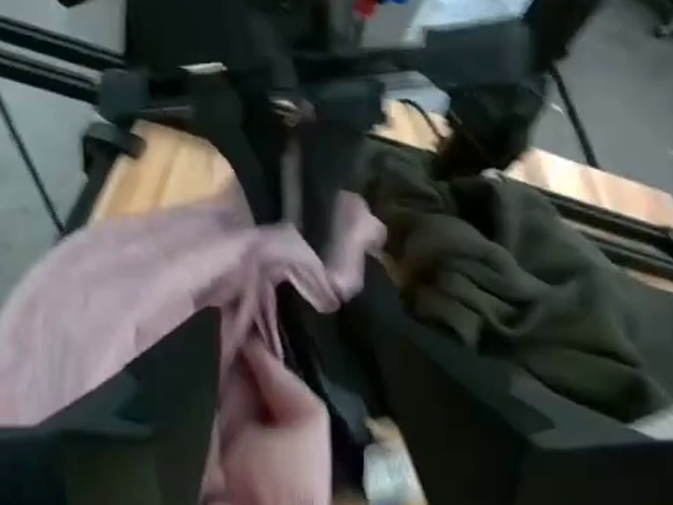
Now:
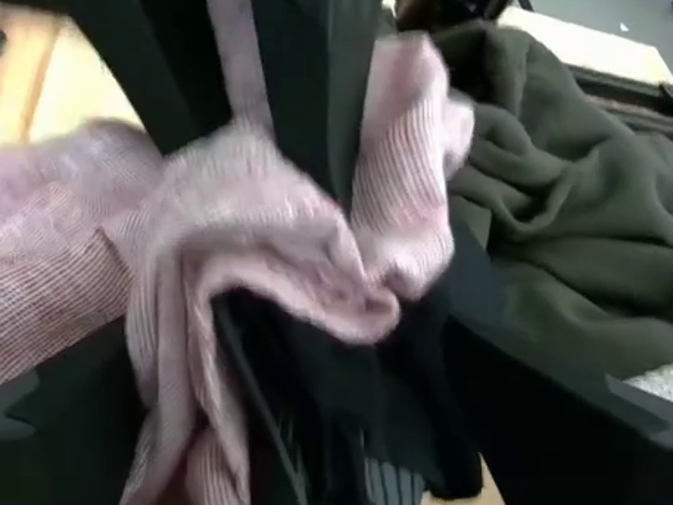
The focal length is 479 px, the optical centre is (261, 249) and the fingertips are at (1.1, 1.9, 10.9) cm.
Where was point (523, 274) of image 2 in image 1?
[505, 367]
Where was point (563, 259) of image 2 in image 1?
[538, 360]
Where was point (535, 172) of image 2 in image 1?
[517, 291]
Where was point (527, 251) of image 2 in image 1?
[512, 350]
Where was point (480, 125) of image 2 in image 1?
[476, 251]
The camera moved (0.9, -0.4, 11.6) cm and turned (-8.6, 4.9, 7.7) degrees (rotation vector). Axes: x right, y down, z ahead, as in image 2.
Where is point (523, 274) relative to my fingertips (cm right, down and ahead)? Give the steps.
Same point in image 1: (505, 367)
Lens distortion: small
With the camera's turn undone = (505, 367) rotated by (8.6, -4.9, -7.7) degrees = (459, 261)
Disparity in x = 459 - 523 = -64 px
Pixels from centre = 459 - 261 = 198 px
Depth = (focal length * move right - pixels from centre * move ahead) / disparity = (479 * 0.9 - 198 * 11.6) / (-64) = (431.1 - 2296.8) / (-64) = -1865.7 / (-64) = 29.2 cm
Right of the camera = (x - centre x) * depth / focal length = (523 - 261) * 29.2 / 479 = 16.0 cm
Down from the camera = (y - centre y) * depth / focal length = (274 - 249) * 29.2 / 479 = 1.5 cm
From the fingertips = (right, down, depth) - fingertips = (16.0, 1.5, 29.2) - (1.1, 1.9, 10.9) = (14.9, -0.4, 18.3) cm
If I closed now, would that point be between the fingertips? no
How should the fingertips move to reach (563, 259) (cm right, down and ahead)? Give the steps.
Same point in image 1: (538, 360)
Lens distortion: small
With the camera's turn undone = (538, 360) rotated by (8.6, -4.9, -7.7) degrees = (489, 250)
Disparity in x = 489 - 563 = -74 px
Pixels from centre = 489 - 261 = 228 px
Depth = (focal length * move right - pixels from centre * move ahead) / disparity = (479 * 0.9 - 228 * 11.6) / (-74) = (431.1 - 2644.8) / (-74) = -2213.7 / (-74) = 29.9 cm
Right of the camera: about 19.1 cm
Down from the camera: about 0.6 cm
From the fingertips = (right, down, depth) - fingertips = (19.1, 0.6, 29.9) - (1.1, 1.9, 10.9) = (18.0, -1.3, 19.0) cm
If I closed now, would that point be between the fingertips? no
